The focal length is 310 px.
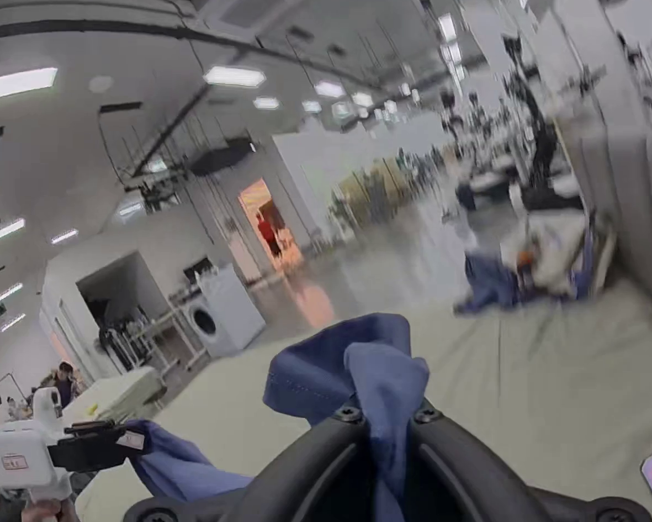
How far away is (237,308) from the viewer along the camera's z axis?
3.535 m

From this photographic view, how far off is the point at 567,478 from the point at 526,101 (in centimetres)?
249.3

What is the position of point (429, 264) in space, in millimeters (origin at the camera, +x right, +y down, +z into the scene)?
(992, 30, 2899)

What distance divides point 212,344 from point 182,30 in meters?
3.786

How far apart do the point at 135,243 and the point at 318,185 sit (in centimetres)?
478.9

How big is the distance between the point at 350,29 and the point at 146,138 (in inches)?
225.61

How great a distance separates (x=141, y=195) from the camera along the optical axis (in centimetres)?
721.6

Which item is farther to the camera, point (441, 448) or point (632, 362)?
point (632, 362)

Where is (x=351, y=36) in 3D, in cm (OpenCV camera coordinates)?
(40.6, -561.8, 661.1)

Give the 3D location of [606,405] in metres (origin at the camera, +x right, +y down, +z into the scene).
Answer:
(0.424, 0.230, 0.315)

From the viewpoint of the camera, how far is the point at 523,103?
1.914 meters

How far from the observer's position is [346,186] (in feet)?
24.506

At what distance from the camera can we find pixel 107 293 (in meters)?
6.492

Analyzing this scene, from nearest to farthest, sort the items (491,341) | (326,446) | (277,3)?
(326,446) → (491,341) → (277,3)

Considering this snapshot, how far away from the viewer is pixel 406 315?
1055 millimetres

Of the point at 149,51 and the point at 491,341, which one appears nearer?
the point at 491,341

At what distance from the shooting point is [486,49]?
14.350 feet

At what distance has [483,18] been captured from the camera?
4116 millimetres

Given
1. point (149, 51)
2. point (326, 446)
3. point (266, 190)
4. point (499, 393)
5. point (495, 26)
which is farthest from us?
point (266, 190)

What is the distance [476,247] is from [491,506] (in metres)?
2.919

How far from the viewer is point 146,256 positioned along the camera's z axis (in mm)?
7017

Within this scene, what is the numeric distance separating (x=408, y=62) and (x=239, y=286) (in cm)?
648.2

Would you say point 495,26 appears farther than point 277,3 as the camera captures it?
Yes
